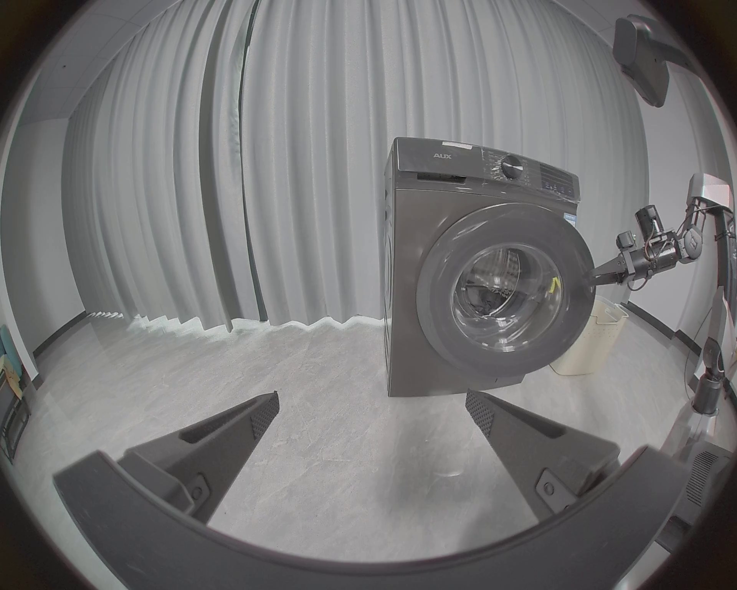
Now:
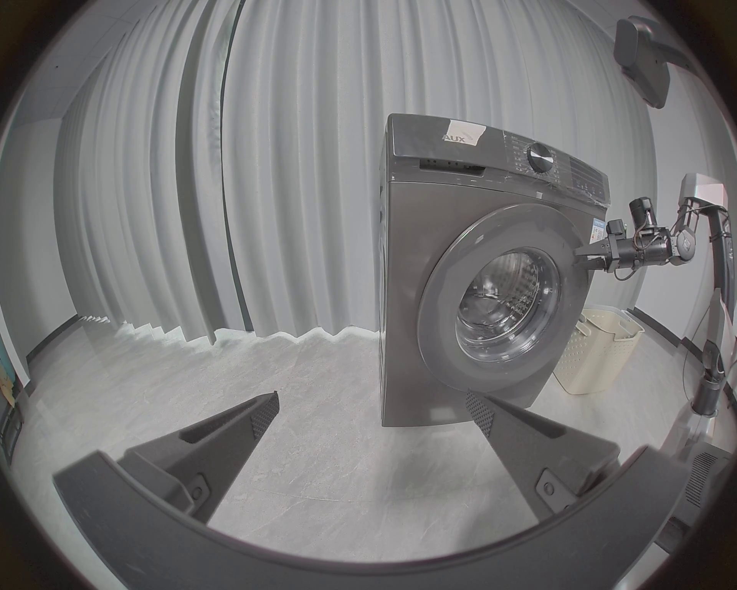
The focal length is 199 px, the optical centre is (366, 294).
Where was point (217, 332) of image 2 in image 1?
[233, 321]
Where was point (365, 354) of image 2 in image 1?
[371, 339]
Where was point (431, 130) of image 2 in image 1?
[426, 149]
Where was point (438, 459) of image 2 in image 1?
[438, 424]
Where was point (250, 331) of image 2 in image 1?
[264, 320]
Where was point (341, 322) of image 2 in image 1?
[349, 310]
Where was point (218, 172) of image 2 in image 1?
[238, 174]
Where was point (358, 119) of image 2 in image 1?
[365, 130]
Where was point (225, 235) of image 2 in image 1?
[244, 232]
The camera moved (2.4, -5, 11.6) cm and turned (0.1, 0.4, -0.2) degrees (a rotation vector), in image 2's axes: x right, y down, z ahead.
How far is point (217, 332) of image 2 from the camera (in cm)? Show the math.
In image 1: (233, 321)
Lens distortion: too large to triangulate
Estimated depth ≈ 110.6 cm
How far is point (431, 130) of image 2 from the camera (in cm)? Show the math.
In image 1: (426, 149)
Lens distortion: too large to triangulate
Estimated depth ≈ 26.3 cm
